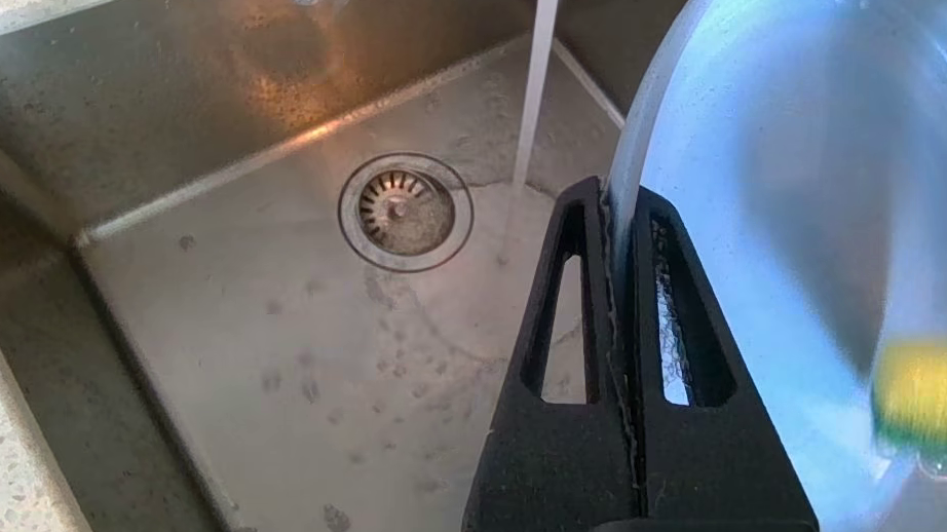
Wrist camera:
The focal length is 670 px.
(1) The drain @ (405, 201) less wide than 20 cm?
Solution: Yes.
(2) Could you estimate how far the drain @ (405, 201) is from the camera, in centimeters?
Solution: 56.0 cm.
